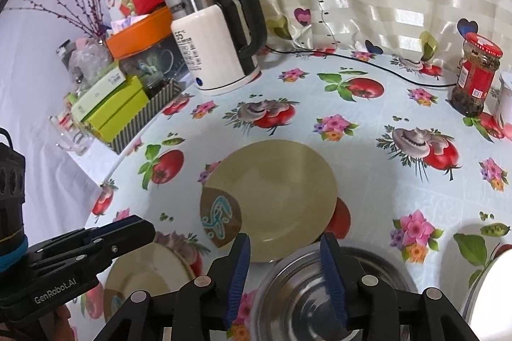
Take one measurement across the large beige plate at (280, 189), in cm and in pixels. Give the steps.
Physical size ≈ 14.8 cm
Edges: (205, 232), (330, 167)
Apparent size = √((330 - 205)² + (232 - 167)²) = 141 px
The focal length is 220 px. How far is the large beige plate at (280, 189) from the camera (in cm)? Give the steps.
Depth = focal length · physical size / apparent size = 220 · 14.8 / 141 = 23.1 cm
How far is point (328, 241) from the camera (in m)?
0.109
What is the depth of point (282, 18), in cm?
38.2
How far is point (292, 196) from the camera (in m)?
0.236
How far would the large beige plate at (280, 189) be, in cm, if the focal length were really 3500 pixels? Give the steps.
Depth = focal length · physical size / apparent size = 3500 · 14.8 / 141 = 367.4 cm
